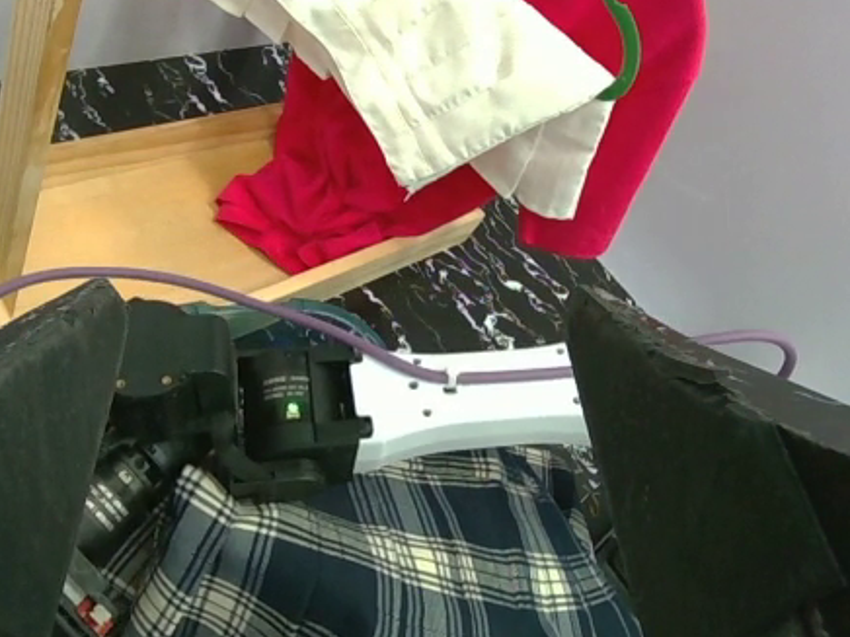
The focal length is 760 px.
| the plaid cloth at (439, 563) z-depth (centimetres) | 47.2 |
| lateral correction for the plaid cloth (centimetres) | 5.3 to the right |
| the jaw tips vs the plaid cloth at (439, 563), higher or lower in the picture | higher |
